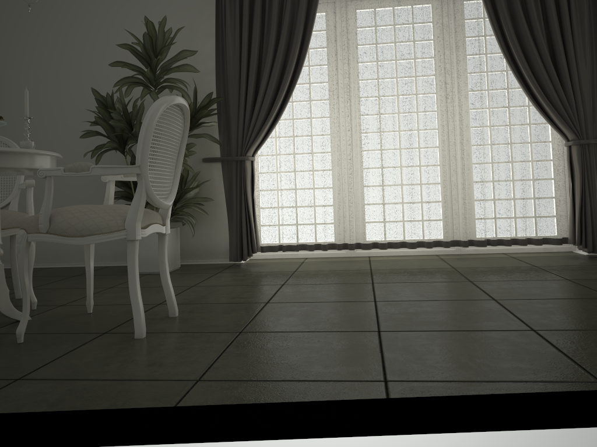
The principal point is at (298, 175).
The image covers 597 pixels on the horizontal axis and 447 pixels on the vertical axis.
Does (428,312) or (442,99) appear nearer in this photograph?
(428,312)

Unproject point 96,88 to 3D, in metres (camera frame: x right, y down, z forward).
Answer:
(-1.94, -0.83, 4.95)

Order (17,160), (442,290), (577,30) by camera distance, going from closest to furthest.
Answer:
(17,160)
(442,290)
(577,30)

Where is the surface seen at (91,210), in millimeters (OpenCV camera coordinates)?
(-912, 156, 2265)

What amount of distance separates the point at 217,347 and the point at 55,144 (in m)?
3.74

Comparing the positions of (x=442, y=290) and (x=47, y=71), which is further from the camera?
(x=47, y=71)

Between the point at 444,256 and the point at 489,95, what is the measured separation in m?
1.47

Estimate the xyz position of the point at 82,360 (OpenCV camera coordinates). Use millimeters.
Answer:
(-791, 681, 1884)

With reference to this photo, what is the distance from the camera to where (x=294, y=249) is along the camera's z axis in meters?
4.56

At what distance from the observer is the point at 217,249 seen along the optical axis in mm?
4736

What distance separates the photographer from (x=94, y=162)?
492 centimetres

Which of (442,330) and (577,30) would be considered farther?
(577,30)

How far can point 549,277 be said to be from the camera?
3276mm

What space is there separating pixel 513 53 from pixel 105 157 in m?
3.77

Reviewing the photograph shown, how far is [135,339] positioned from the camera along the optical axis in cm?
216

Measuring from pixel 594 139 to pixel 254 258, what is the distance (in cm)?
309

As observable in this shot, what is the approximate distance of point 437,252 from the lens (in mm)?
4732

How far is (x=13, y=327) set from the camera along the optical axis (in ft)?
8.06

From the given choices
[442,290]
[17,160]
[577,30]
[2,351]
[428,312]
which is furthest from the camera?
[577,30]

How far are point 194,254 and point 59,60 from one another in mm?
2308

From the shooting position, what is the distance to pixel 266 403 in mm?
1674

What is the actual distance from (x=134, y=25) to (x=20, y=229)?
127 inches

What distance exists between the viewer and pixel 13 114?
199 inches
